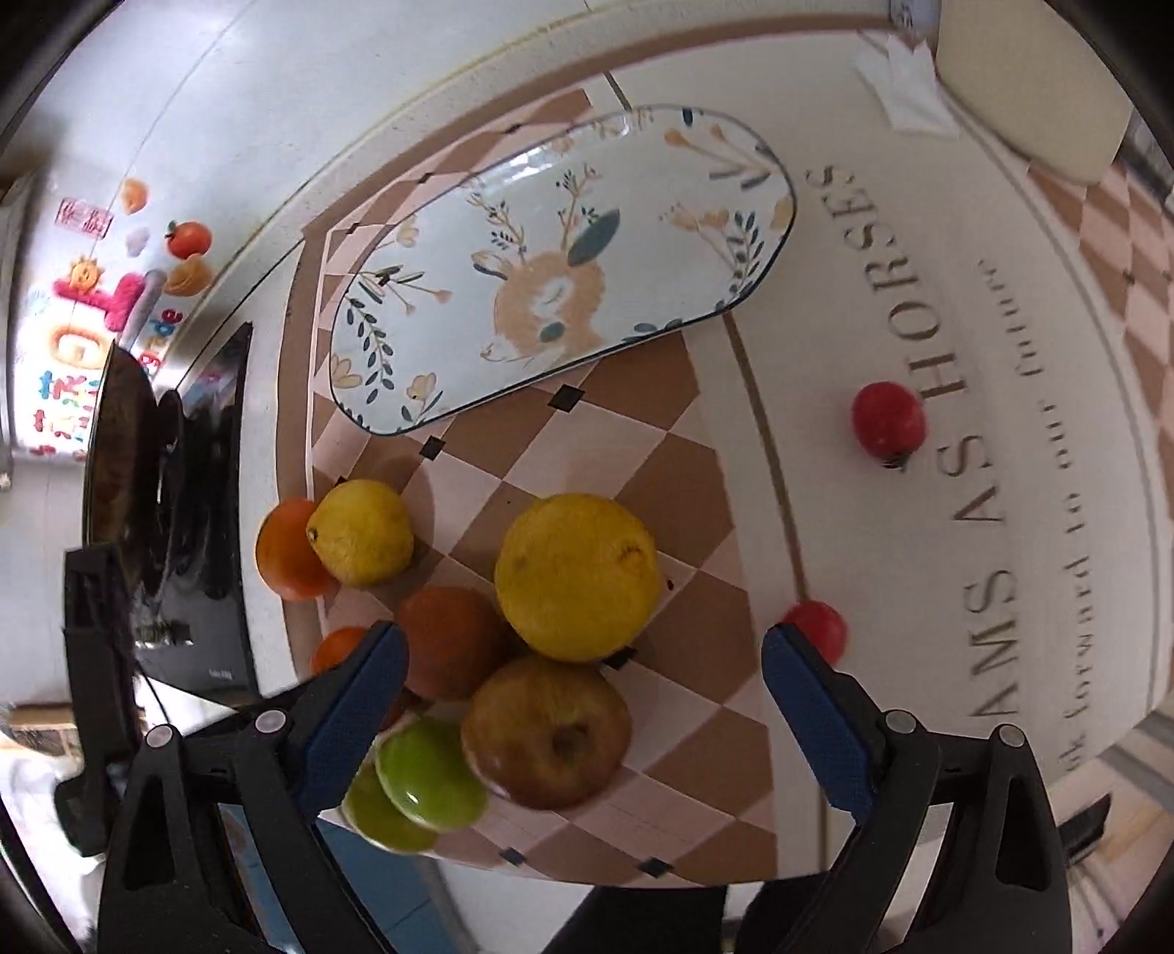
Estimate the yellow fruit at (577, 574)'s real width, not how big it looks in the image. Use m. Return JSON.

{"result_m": 0.058}

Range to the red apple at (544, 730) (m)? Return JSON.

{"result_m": 0.148}

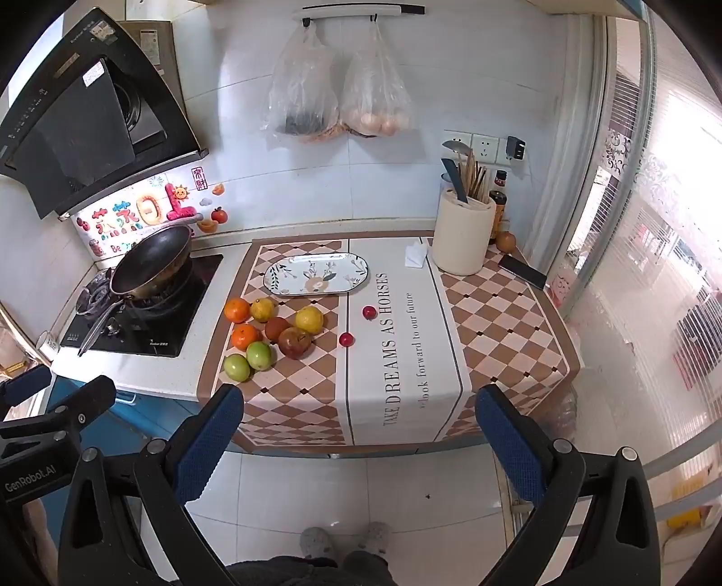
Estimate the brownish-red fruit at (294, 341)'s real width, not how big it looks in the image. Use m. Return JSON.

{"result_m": 0.063}

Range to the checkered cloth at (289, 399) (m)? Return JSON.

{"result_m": 0.517}

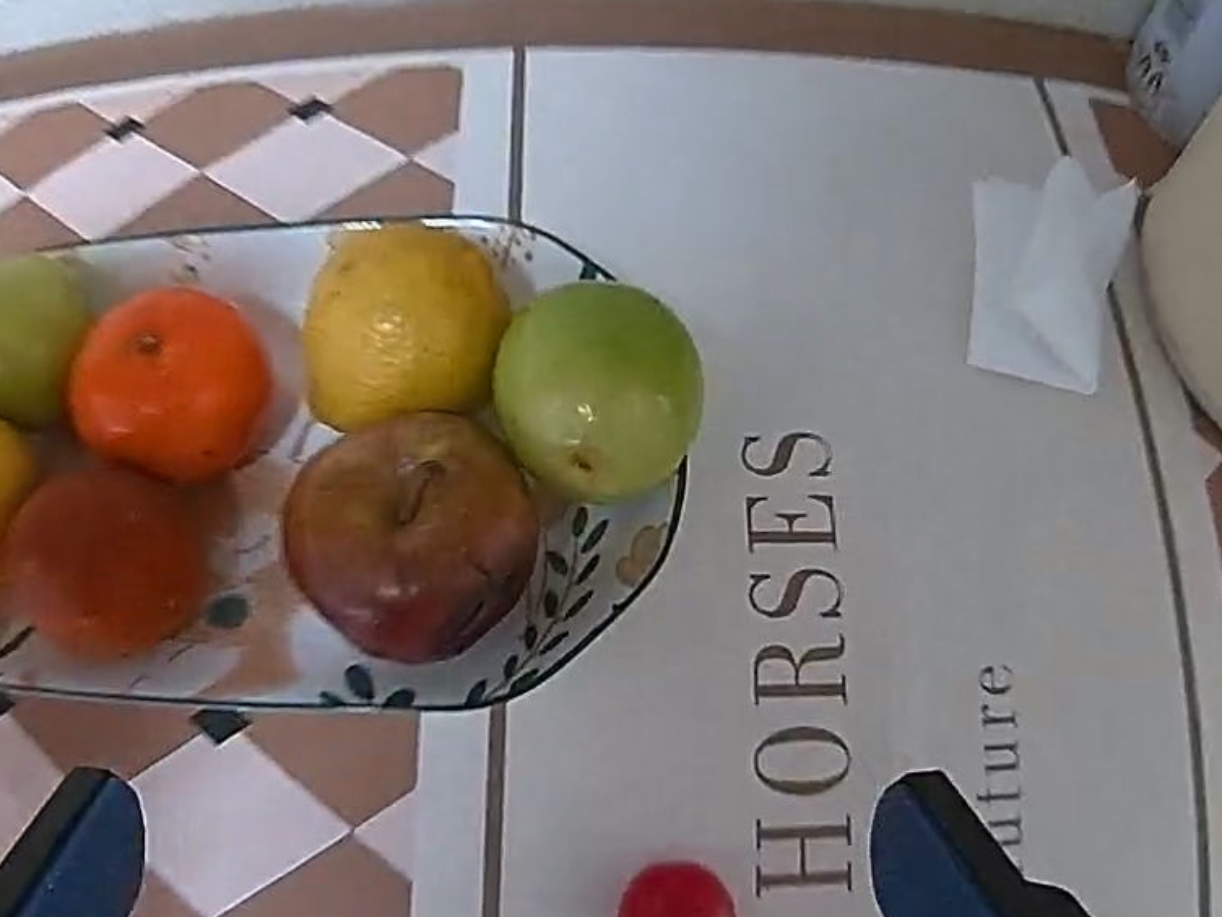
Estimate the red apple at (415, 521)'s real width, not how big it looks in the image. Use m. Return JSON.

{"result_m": 0.061}

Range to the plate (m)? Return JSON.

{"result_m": 0.285}

